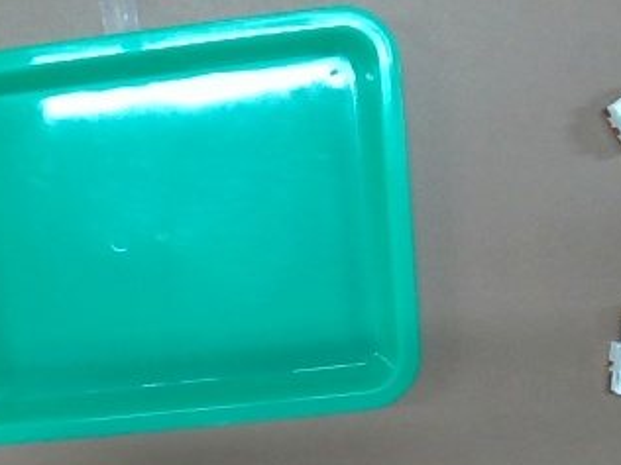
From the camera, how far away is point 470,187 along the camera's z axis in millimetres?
545

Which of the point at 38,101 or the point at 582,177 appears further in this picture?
the point at 582,177

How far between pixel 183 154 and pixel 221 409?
0.579 feet

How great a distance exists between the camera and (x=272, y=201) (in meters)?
0.531

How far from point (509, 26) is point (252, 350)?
275 millimetres

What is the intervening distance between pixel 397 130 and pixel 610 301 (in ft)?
0.648

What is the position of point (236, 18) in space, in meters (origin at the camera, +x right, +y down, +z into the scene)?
(-0.050, -0.141, 0.521)

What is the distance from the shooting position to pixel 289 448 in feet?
1.793

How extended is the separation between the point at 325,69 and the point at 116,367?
251 millimetres

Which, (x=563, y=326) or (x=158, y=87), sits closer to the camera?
(x=158, y=87)

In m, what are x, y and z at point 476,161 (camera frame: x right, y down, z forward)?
(0.110, -0.046, 0.544)

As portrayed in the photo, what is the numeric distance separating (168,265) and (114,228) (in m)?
0.045

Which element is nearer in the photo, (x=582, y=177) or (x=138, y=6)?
(x=138, y=6)

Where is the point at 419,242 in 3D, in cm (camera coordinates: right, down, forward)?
(7.3, 0.8, 54.4)

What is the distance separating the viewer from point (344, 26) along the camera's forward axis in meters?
0.503

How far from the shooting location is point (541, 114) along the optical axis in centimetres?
54.6

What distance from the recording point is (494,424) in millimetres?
560

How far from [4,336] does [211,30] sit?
25.5 centimetres

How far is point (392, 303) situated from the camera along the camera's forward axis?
1.707ft

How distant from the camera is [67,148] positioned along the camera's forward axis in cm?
51.4

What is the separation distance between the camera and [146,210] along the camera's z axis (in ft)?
1.715
